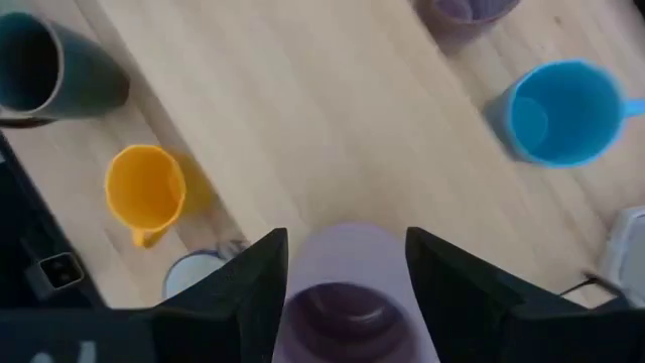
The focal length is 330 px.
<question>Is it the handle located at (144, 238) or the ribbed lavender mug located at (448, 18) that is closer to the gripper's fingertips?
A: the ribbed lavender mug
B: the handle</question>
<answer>A</answer>
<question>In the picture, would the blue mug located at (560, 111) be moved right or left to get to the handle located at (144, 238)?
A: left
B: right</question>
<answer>A</answer>
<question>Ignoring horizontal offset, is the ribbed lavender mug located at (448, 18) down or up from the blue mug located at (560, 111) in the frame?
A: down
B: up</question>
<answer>B</answer>
